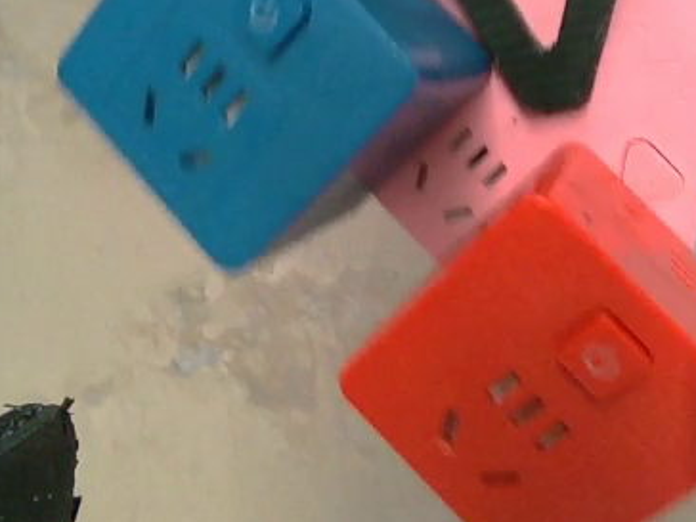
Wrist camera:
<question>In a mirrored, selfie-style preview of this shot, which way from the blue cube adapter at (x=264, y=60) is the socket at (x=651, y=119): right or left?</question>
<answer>left</answer>
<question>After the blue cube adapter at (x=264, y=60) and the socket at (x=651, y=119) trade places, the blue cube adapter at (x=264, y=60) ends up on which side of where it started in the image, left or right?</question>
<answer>right</answer>
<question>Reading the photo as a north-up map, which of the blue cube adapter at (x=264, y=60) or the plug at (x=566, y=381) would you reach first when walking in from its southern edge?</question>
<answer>the plug</answer>
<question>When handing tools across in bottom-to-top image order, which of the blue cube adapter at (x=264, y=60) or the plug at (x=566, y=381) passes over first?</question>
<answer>the plug</answer>
